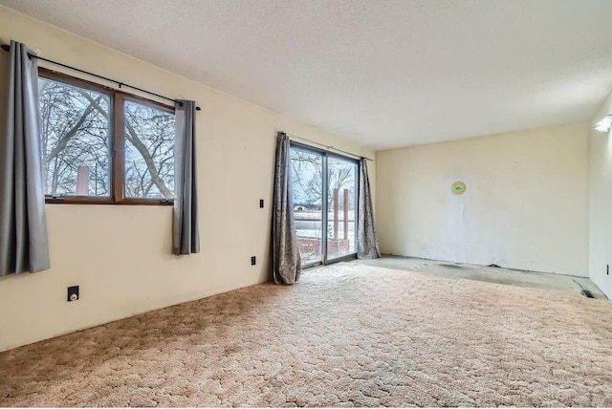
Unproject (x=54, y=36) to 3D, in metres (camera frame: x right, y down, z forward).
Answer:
(-1.89, -1.26, 2.24)

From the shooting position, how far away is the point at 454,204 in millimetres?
5539

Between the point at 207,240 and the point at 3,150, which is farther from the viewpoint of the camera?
the point at 207,240

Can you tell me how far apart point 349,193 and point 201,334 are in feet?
13.5

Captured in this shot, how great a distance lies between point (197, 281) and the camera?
10.5 feet

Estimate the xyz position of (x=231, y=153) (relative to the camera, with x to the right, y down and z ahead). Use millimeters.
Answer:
(-884, -610, 3553)

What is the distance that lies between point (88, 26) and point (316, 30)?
1.70m

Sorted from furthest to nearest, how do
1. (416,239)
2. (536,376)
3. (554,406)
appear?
1. (416,239)
2. (536,376)
3. (554,406)

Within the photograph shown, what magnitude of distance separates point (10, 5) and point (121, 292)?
2.23 m

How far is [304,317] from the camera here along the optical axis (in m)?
2.68

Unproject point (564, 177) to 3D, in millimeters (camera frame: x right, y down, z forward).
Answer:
(3932, -414, 4527)

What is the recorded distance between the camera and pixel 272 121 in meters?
4.11

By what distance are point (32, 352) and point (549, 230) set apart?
624 centimetres

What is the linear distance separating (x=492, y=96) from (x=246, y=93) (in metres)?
2.84

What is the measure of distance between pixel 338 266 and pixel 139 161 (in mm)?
3432

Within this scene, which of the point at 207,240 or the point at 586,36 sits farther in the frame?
the point at 207,240

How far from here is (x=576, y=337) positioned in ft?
7.45

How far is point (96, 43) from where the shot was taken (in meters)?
2.44

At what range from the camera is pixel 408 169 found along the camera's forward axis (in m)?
6.11

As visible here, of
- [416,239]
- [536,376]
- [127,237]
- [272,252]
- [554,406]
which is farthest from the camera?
[416,239]

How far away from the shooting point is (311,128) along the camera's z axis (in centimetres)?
477

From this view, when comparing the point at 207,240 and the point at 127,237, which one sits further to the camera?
the point at 207,240

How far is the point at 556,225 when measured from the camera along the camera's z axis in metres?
4.59
